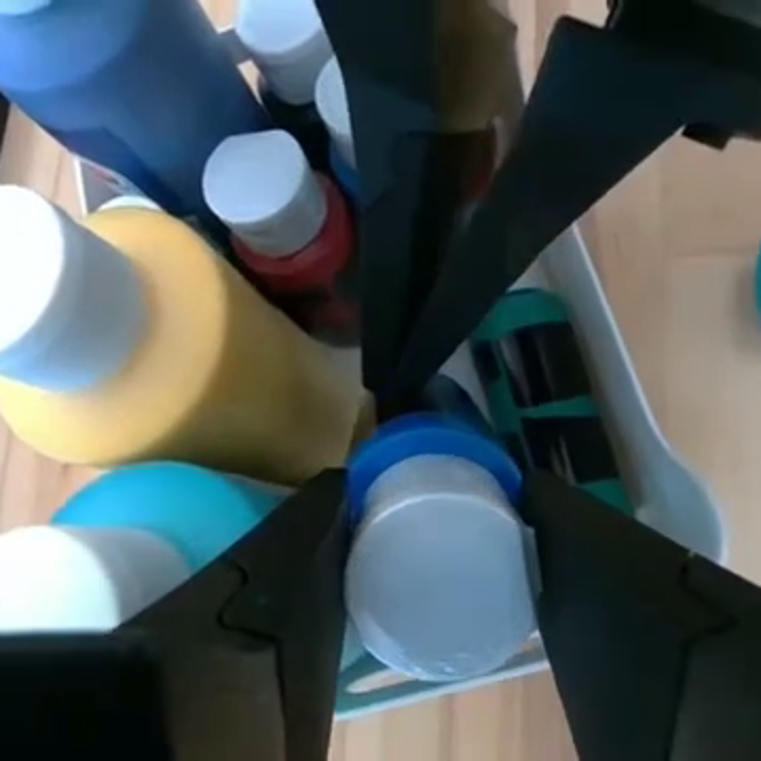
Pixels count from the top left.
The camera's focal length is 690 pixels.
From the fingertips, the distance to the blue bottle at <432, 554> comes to 0.021 m.
